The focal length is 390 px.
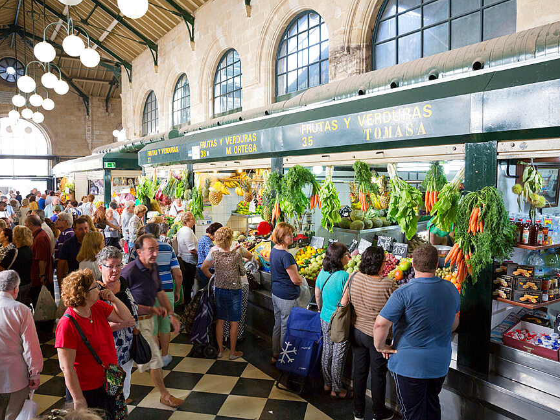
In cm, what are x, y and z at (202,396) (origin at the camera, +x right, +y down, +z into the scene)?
(-76, 184, 389)

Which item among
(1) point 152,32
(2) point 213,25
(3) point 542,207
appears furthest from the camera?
(1) point 152,32

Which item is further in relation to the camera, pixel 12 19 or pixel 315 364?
pixel 12 19

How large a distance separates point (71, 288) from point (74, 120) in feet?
76.8

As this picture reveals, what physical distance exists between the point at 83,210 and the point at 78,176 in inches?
184

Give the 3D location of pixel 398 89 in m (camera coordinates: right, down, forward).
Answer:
(1.08, -1.10, 3.58)

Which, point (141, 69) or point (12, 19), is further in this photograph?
point (12, 19)

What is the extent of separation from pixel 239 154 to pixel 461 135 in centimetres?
309

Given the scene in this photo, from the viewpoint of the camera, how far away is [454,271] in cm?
317

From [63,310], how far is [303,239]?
316 cm

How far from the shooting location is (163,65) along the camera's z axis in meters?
13.3

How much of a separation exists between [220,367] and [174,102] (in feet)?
34.3

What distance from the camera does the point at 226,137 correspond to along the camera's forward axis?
5.60m

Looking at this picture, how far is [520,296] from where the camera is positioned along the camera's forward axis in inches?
120

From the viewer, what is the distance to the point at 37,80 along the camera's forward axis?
2171 centimetres

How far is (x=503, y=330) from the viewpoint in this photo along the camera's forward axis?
10.5 feet

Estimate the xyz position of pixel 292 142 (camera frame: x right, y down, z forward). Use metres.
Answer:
(0.14, -0.76, 4.44)

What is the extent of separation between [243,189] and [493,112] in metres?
4.84

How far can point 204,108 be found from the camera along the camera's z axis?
11.0m

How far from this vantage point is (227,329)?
4.90 m

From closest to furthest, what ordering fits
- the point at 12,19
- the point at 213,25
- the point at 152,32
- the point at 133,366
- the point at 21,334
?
the point at 21,334 < the point at 133,366 < the point at 213,25 < the point at 152,32 < the point at 12,19

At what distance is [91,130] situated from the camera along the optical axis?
23019mm

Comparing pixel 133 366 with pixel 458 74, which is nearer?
pixel 458 74
